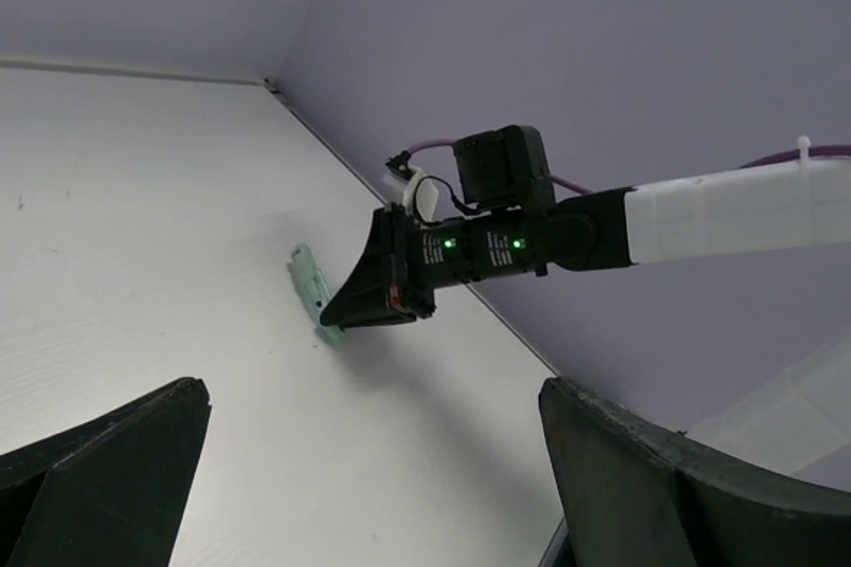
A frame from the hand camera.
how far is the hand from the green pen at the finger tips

42.7 centimetres

